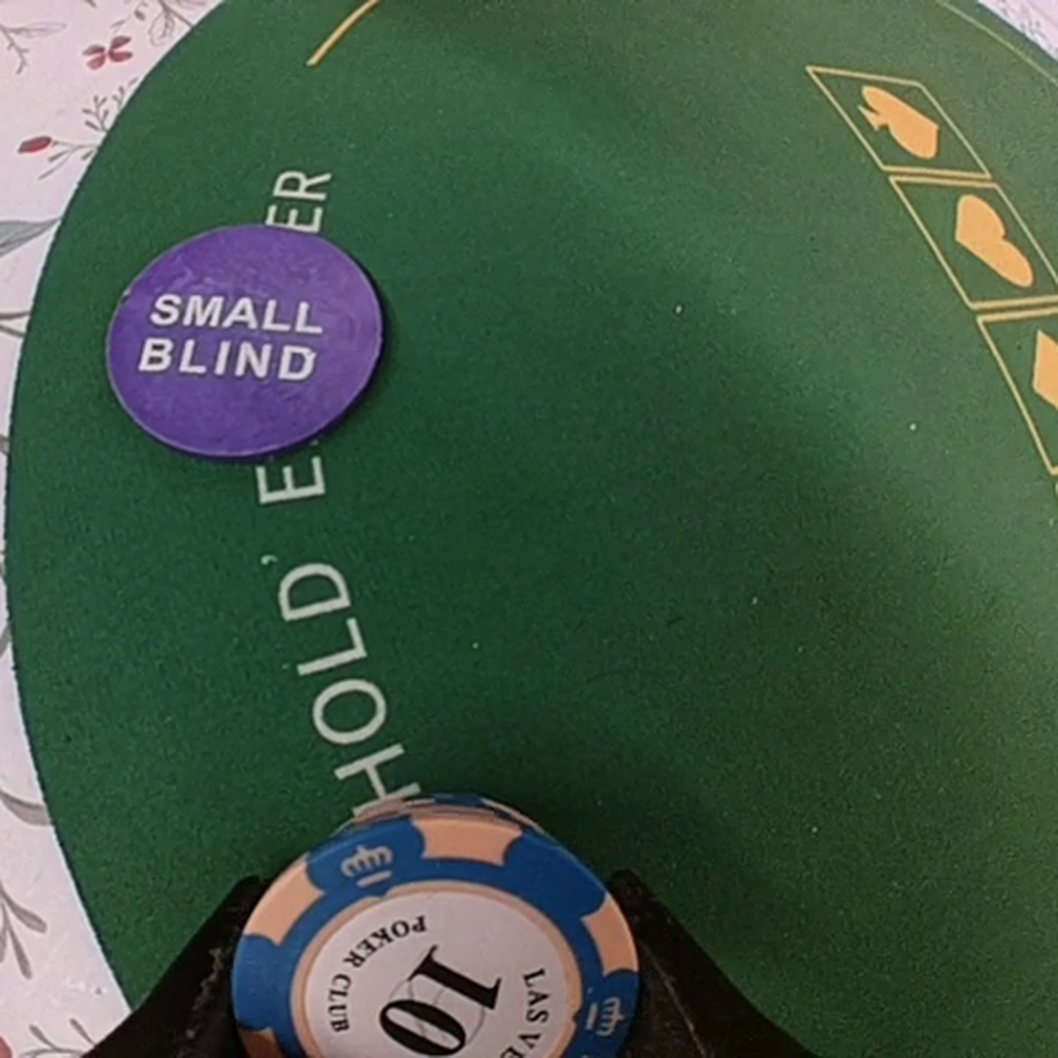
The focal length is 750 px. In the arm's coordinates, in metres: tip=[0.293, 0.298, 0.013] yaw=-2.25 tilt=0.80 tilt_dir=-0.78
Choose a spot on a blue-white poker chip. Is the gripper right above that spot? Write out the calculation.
Blue-white poker chip: pixel (439, 931)
Where the gripper would land: (437, 909)
Gap right in the picture: about -0.003 m
Gap up in the picture: about 0.003 m
Picture right, in the arm's axes = (cos(yaw), sin(yaw)) = (cos(-2.25), sin(-2.25)) = (-0.628, -0.778)
Picture up, in the arm's axes = (-sin(yaw), cos(yaw)) = (0.778, -0.628)
Move = gap right * picture right + gap up * picture up = -0.003 * (-0.628, -0.778) + 0.003 * (0.778, -0.628) = (0.004, 0.000) m
Goal = tip + move = (0.293, 0.298) + (0.004, 0.000) = (0.297, 0.298) m
Distance to move = sqrt(0.004^2 + 0.000^2) = 0.004 m
Lined up (within 0.02 m)? 0.004 < 0.02, so yes
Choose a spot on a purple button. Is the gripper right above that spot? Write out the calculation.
Purple button: pixel (250, 331)
Where the gripper would land: (437, 909)
Gap right in the picture: about -0.029 m
Gap up in the picture: about 0.090 m
Picture right, in the arm's axes = (cos(yaw), sin(yaw)) = (cos(-2.25), sin(-2.25)) = (-0.628, -0.778)
Picture up, in the arm's axes = (-sin(yaw), cos(yaw)) = (0.778, -0.628)
Move = gap right * picture right + gap up * picture up = -0.029 * (-0.628, -0.778) + 0.090 * (0.778, -0.628) = (0.088, -0.034) m
Goal = tip + move = (0.293, 0.298) + (0.088, -0.034) = (0.381, 0.264) m
Distance to move = sqrt(0.088^2 + (-0.034)^2) = 0.094 m
Lined up (within 0.02 m)? 0.094 >= 0.02, so no
